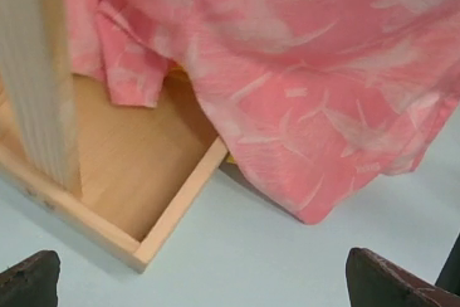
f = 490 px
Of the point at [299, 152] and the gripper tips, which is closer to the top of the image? The point at [299, 152].
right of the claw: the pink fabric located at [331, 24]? Yes.
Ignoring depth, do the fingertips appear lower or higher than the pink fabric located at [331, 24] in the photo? Lower.
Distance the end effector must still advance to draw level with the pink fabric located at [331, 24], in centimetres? 29.6
